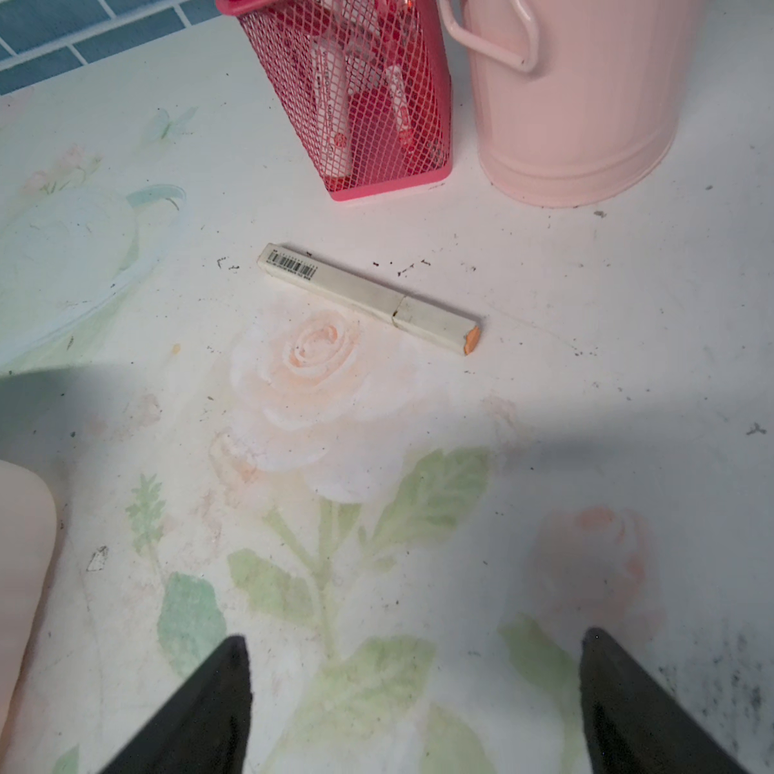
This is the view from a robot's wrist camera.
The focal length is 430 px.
Among the white marker at x=455, y=331 and the red basket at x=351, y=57, the end effector's fingertips are closer to the white marker.
